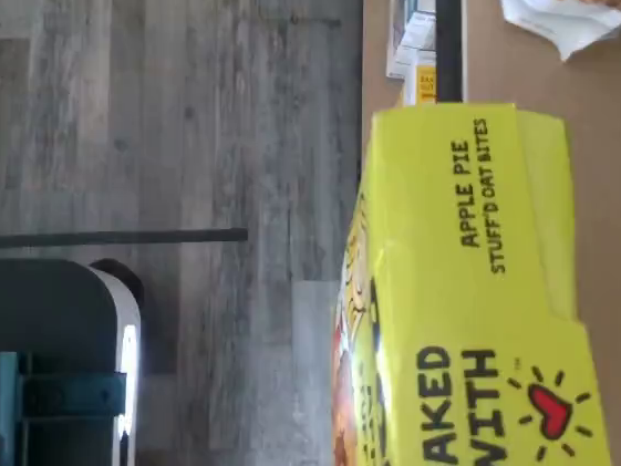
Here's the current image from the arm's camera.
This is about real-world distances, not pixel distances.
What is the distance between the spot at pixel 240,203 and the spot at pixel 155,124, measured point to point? 18.6 centimeters
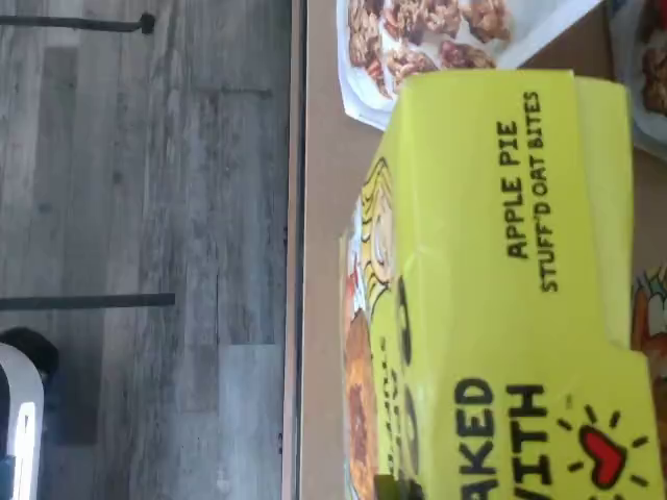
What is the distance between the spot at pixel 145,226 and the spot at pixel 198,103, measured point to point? 22.5 centimeters
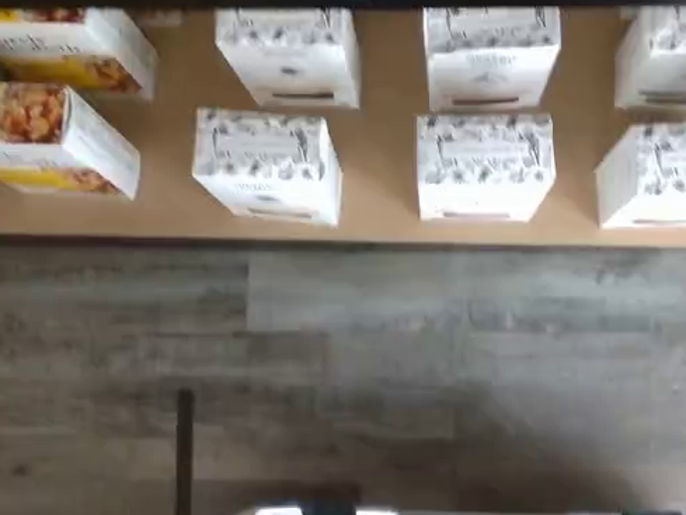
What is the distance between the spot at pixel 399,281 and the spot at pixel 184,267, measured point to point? 26.4 centimeters
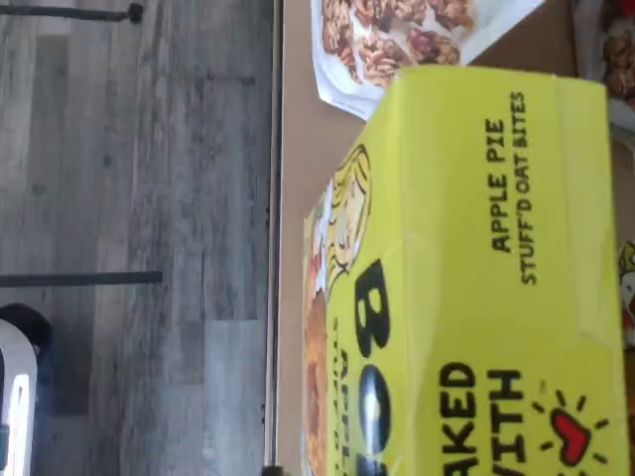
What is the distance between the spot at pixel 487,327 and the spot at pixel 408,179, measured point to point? 3.4 centimeters
